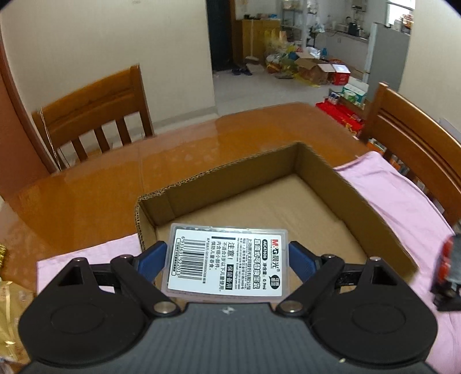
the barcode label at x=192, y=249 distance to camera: 14.3 cm
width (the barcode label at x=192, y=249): 1.8 cm
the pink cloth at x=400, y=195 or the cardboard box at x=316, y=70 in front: the pink cloth
